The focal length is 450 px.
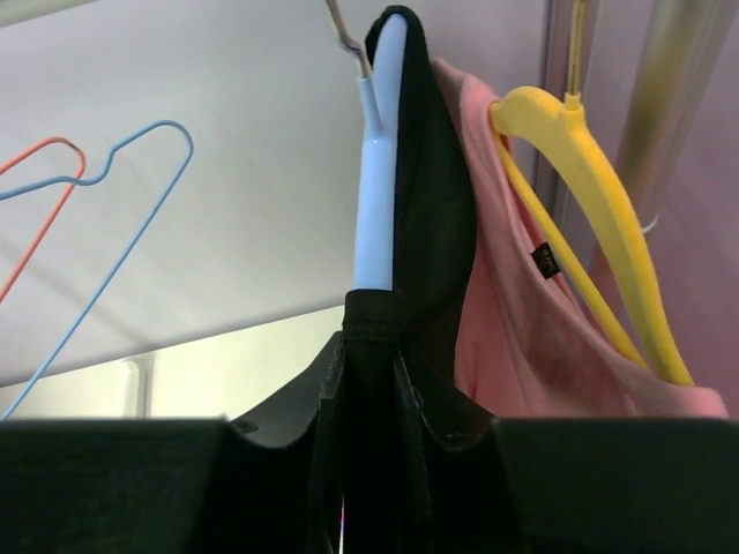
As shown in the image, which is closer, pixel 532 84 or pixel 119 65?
pixel 119 65

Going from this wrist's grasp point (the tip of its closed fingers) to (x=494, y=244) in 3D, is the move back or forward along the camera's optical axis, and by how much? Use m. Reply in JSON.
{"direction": "forward", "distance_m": 0.071}

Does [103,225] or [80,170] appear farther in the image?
[103,225]

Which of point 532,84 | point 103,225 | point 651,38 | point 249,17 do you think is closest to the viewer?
point 651,38

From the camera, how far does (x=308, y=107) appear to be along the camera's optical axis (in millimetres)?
390

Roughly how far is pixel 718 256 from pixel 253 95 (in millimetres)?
349

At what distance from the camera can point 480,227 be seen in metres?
0.223

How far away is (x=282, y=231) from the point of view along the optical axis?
51.7 centimetres

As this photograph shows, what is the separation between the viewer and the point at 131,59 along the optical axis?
0.332m

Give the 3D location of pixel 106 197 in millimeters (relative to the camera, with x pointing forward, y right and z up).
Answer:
(438, -261, 82)

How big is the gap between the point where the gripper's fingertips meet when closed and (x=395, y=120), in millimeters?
76

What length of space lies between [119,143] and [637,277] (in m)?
0.410

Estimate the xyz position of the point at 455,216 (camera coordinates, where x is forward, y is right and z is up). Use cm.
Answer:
(20.9, 3.8, 3.0)

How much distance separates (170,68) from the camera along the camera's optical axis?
34.3 cm

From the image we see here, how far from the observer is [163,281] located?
1.840 feet

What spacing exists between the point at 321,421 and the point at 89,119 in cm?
39.6

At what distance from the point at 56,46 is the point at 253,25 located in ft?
0.457

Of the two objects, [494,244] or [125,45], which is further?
[125,45]

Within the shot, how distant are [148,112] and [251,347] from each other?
0.371 m

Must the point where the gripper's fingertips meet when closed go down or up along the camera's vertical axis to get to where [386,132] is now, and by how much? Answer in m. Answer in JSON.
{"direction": "up", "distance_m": 0.070}

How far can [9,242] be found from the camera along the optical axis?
46.7 centimetres

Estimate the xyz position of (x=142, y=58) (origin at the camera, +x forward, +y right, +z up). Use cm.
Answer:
(33.3, -17.2, 16.7)

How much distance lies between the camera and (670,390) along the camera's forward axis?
0.142 meters

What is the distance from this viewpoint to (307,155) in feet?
1.420

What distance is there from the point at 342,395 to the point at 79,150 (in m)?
0.400

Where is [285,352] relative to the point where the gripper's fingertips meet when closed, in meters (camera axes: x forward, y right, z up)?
(0.489, -0.123, -0.080)

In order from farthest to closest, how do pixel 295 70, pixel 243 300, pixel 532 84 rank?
pixel 243 300
pixel 532 84
pixel 295 70
